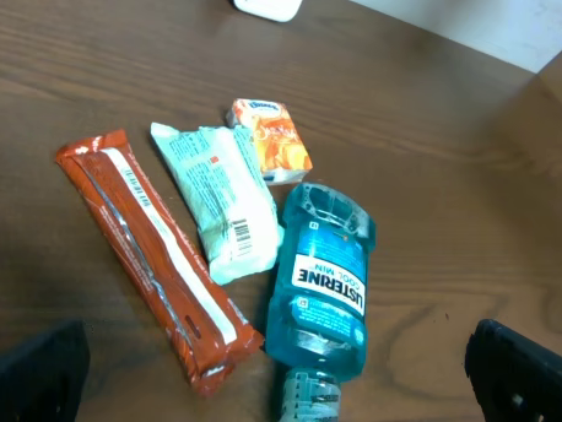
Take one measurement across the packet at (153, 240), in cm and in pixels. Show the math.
Actual size ≈ 17.5 cm
Opposite edges: (92, 138), (232, 370)
Size in pixels = √((232 − 92)² + (370 − 138)²) = 271 px
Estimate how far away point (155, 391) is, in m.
0.211
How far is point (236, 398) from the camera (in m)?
0.228
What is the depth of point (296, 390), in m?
0.226
